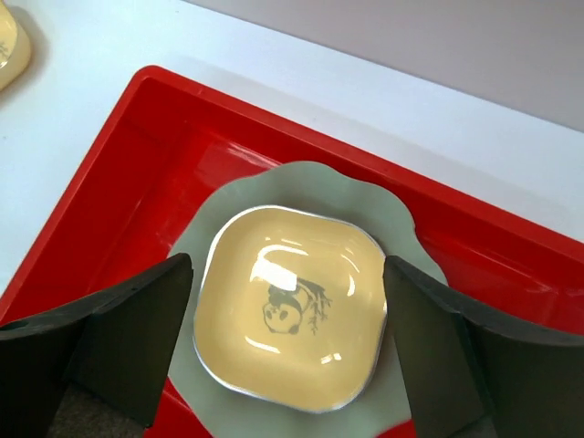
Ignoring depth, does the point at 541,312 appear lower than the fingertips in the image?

Yes

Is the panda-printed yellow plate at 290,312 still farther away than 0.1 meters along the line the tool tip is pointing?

No

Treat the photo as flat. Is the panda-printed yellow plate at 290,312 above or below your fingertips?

Below

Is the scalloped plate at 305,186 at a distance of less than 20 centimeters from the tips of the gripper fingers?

Yes

